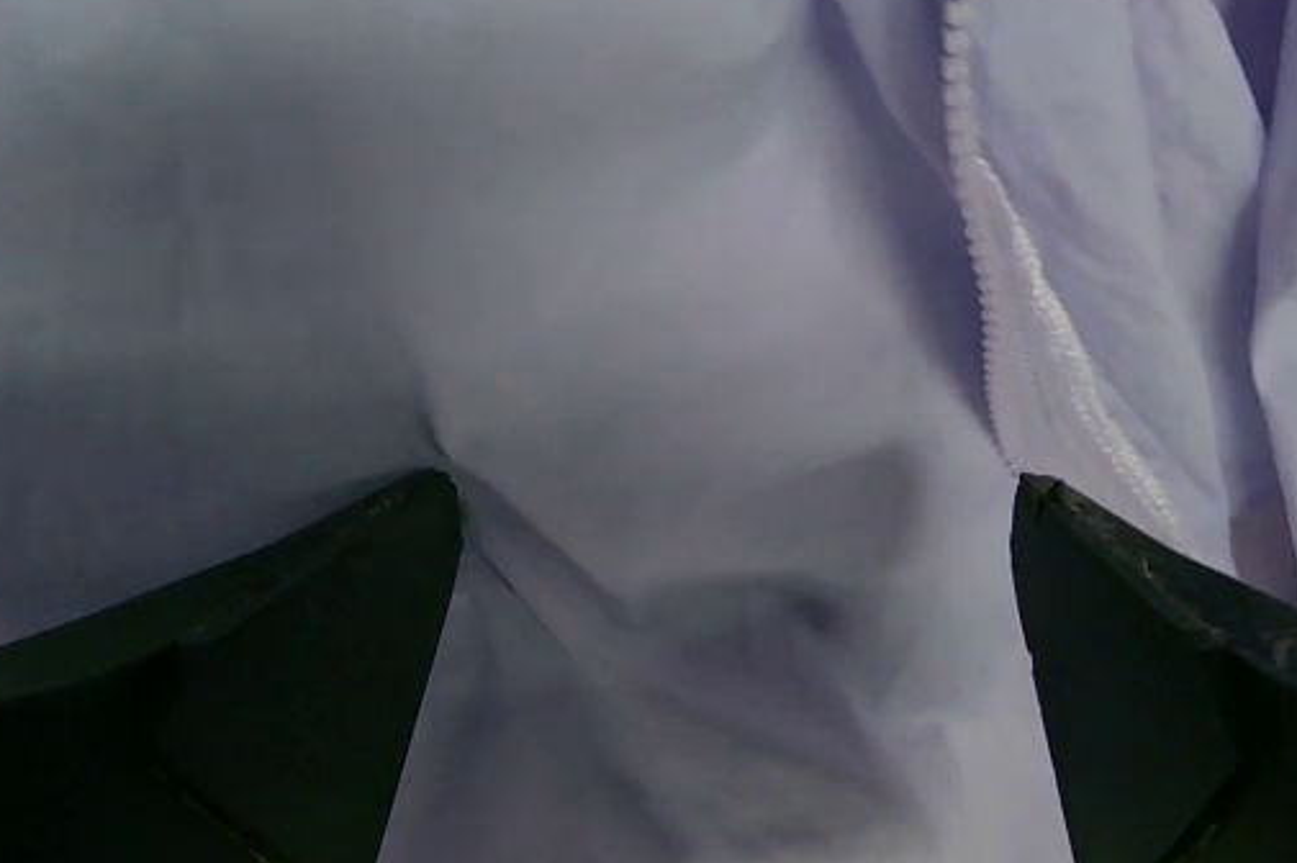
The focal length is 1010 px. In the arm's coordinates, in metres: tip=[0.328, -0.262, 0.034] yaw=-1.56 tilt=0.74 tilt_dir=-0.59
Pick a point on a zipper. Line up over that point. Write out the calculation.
Zipper: pixel (992, 270)
Where the gripper would land: (712, 482)
Offset right in the image ≈ 0.046 m
Offset up in the image ≈ 0.030 m
Image right, in the arm's axes = (cos(yaw), sin(yaw)) = (cos(-1.56), sin(-1.56)) = (0.011, -1.000)
Image up, in the arm's axes = (-sin(yaw), cos(yaw)) = (1.000, 0.011)
Move = offset right · image right + offset up · image up = 0.046 · (0.011, -1.000) + 0.030 · (1.000, 0.011) = (0.031, -0.046) m
Goal = tip + move = (0.328, -0.262) + (0.031, -0.046) = (0.359, -0.308) m
Distance to move = √(0.031² + (-0.046)²) = 0.055 m
Already lined up (within 0.02 m)? 0.055 ≥ 0.02, so no
